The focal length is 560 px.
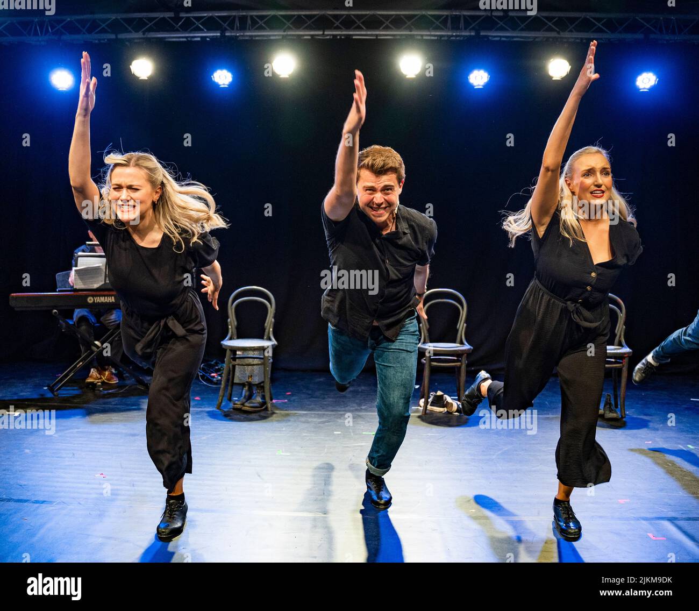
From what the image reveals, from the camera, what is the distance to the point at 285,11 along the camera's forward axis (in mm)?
5715

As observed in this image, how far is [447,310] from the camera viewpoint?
6465 millimetres

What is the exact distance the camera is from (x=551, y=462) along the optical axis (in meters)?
3.51

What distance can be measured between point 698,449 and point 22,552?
398 centimetres

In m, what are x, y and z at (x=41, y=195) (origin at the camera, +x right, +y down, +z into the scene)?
(-3.72, -1.33, 6.78)

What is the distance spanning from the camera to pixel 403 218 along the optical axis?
2.63 m

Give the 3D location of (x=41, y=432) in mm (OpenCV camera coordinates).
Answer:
(-2217, 910, 4031)

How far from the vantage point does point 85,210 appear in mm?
2320

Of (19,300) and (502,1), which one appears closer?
(19,300)

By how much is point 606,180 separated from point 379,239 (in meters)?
1.01

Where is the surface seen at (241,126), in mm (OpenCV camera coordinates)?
(-1235, -2044, 6391)

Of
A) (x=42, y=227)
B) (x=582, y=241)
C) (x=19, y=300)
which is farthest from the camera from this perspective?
(x=42, y=227)

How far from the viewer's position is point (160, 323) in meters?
2.43

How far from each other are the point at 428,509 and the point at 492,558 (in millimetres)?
516

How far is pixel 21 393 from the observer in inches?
205

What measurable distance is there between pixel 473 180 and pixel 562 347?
426 cm

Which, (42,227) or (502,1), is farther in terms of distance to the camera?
(42,227)

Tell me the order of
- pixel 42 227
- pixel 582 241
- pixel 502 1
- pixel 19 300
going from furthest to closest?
pixel 42 227 → pixel 502 1 → pixel 19 300 → pixel 582 241

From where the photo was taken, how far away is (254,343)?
4.65m

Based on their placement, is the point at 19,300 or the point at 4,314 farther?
the point at 4,314

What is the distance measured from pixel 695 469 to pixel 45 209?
23.1 feet

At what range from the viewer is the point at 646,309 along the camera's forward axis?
643 centimetres

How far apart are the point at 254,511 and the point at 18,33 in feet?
20.5
